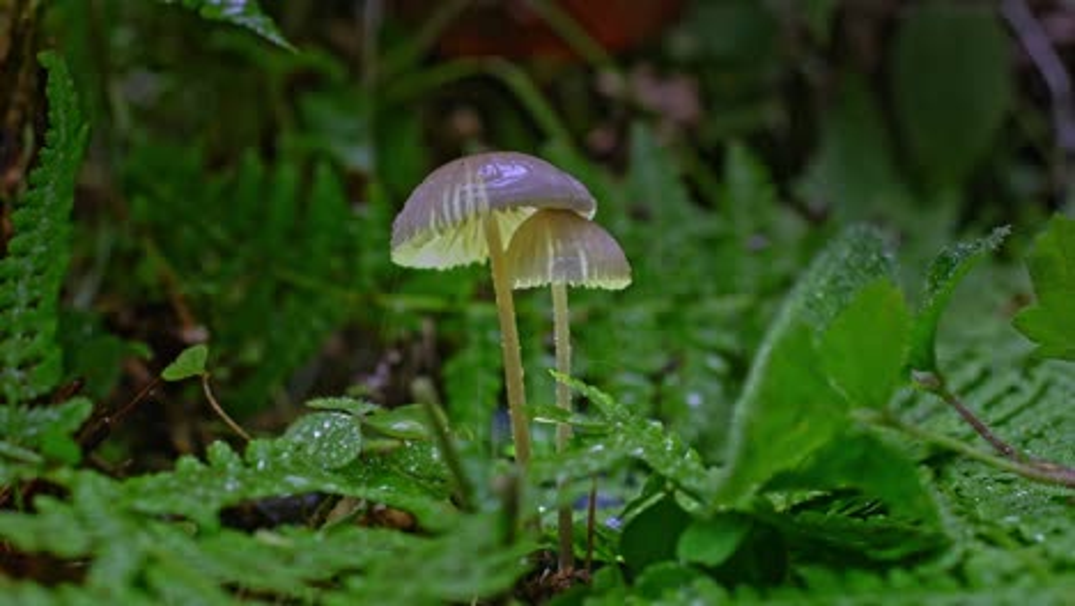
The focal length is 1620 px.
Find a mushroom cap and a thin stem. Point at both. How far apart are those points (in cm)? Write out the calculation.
Mushroom cap: pixel (474, 200), depth ≈ 27.4 cm
Thin stem: pixel (568, 407), depth ≈ 29.0 cm
Difference across the image ≈ 4.0 cm
Depth difference = 29.0 - 27.4 = 1.6 cm
Straight-line distance = √(difference across the image² + depth difference²) = √(4.0² + 1.6²) = 4.3 cm
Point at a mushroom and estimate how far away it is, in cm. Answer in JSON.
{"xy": [563, 269], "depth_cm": 28.4}
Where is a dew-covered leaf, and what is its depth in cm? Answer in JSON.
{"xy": [798, 370], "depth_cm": 23.9}
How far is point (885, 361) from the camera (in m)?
0.244
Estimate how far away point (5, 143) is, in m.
0.355
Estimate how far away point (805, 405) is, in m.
0.240
